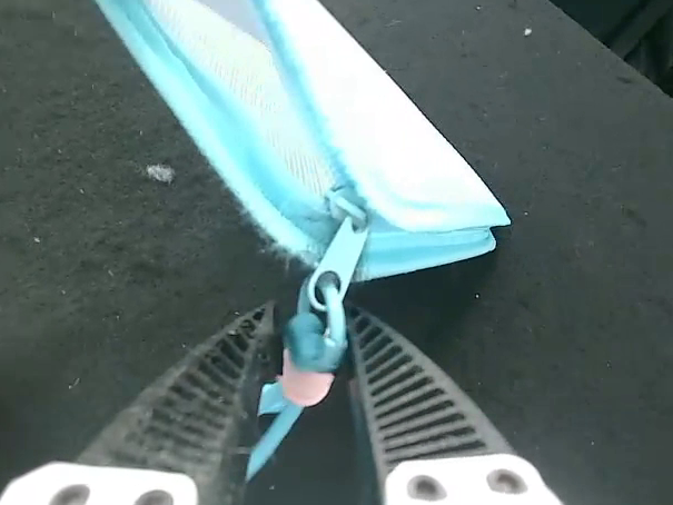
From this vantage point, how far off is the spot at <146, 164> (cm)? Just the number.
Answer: 26.9
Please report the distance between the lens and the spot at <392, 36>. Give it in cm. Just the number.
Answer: 35.2
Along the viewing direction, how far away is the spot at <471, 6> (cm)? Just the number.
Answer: 38.2
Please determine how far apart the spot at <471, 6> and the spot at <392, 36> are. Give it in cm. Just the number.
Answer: 7.8
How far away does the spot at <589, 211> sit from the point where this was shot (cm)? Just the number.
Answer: 30.1
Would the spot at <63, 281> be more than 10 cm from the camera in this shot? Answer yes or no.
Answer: yes
